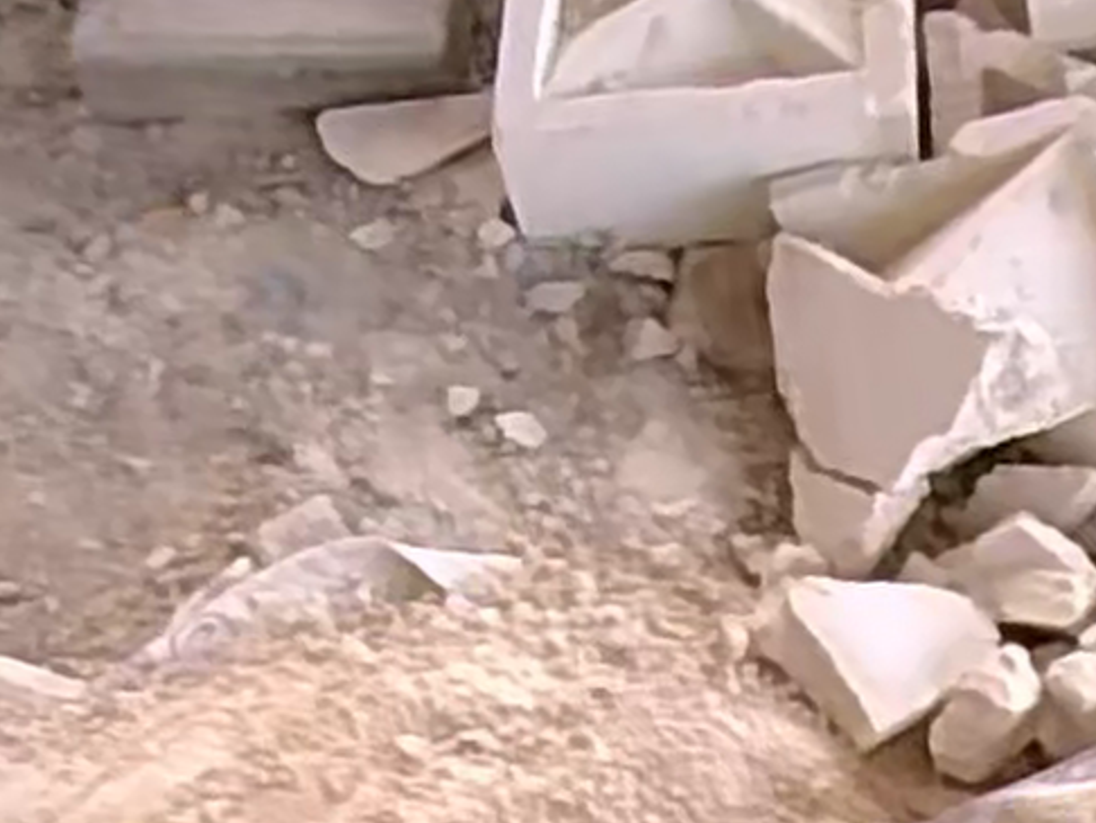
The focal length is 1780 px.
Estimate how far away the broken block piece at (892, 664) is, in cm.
72.3
